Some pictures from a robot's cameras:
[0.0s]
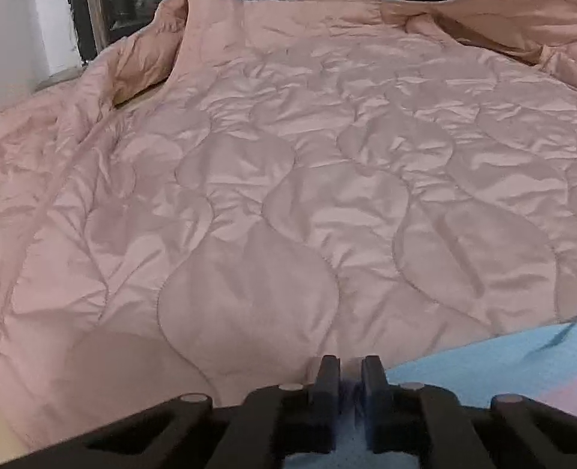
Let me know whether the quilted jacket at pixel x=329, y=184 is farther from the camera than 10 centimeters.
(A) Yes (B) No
(A) Yes
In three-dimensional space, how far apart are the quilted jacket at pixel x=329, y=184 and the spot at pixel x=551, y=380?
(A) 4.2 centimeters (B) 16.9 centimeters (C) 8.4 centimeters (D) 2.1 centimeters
(B) 16.9 centimeters
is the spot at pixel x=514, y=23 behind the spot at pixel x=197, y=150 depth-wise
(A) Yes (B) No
(A) Yes
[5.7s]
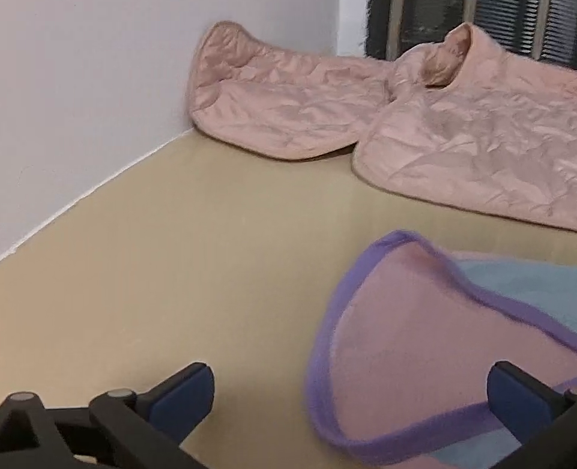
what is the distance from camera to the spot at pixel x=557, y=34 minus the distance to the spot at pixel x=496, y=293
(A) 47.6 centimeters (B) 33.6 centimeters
(A) 47.6 centimeters
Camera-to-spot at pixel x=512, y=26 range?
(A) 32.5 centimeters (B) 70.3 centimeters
(B) 70.3 centimeters
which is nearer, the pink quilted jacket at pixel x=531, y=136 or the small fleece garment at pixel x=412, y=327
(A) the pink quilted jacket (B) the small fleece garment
(B) the small fleece garment
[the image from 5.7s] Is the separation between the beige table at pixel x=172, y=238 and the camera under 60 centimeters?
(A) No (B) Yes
(B) Yes
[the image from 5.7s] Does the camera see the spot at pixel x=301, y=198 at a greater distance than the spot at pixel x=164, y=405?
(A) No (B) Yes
(B) Yes
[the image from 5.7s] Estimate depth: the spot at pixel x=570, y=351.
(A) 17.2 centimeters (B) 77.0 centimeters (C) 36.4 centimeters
(A) 17.2 centimeters
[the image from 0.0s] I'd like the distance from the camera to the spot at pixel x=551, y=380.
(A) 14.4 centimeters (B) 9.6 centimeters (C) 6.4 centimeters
(A) 14.4 centimeters
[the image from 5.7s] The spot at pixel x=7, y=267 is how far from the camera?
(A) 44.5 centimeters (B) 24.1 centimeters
(B) 24.1 centimeters
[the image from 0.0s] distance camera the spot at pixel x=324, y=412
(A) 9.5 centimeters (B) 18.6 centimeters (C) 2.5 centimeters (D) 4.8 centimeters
(A) 9.5 centimeters
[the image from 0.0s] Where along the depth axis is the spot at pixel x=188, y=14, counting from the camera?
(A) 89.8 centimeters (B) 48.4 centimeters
(B) 48.4 centimeters
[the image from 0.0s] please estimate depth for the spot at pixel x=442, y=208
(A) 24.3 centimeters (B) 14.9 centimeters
(A) 24.3 centimeters
